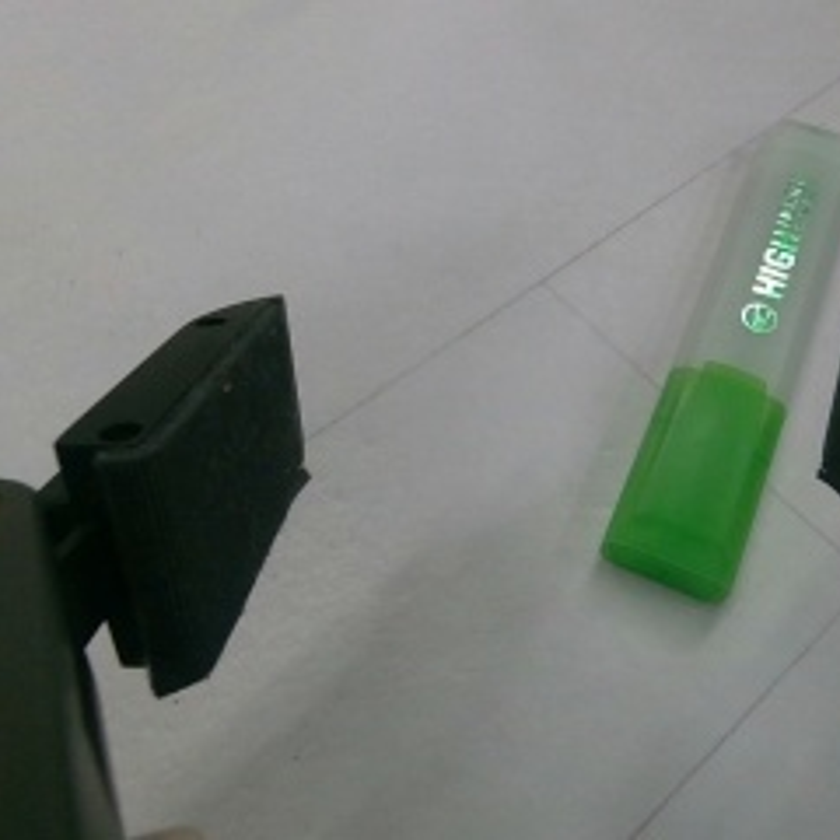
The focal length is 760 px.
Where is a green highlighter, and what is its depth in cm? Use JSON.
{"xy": [698, 477], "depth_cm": 13.8}
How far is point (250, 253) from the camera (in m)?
0.177
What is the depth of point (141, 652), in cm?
8.0
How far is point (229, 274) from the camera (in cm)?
17.4
